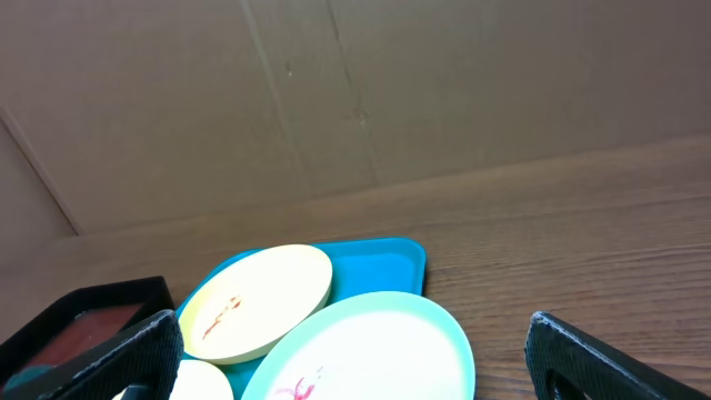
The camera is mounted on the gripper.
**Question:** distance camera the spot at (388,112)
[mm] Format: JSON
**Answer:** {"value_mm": 590}

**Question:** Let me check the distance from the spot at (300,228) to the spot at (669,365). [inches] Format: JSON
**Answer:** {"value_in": 18.2}

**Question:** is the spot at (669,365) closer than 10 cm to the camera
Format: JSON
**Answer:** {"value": false}

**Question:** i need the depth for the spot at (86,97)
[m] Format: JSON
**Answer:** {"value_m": 0.718}

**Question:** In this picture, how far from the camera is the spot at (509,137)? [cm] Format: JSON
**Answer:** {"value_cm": 56.2}

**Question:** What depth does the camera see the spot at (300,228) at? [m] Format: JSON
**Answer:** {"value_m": 0.589}

